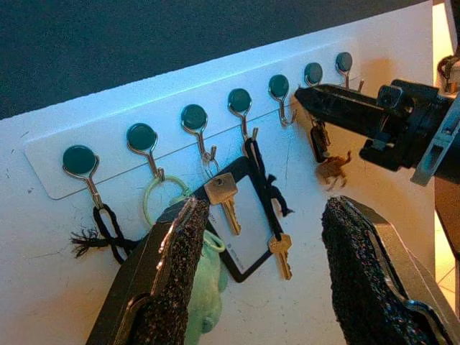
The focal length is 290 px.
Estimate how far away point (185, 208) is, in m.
0.102
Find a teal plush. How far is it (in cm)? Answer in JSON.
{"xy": [205, 321], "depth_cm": 21.8}
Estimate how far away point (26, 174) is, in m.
0.185
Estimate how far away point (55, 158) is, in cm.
19.0
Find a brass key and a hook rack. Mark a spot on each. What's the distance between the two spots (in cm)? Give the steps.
Brass key: pixel (221, 190), depth ~ 23.8 cm
Hook rack: pixel (278, 84), depth ~ 26.0 cm
Offset in the image plane ~ 10.6 cm
Depth offset = 26.0 - 23.8 = 2.2 cm
Total distance = sqrt(offset in the image plane**2 + depth offset**2) = sqrt(10.6**2 + 2.2**2) = 10.8 cm
